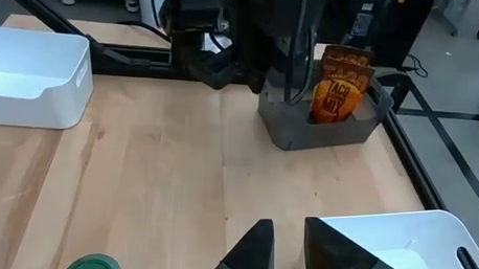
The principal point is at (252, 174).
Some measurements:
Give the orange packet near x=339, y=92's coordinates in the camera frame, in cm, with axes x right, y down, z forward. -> (13.9, -13.2, 54.6)
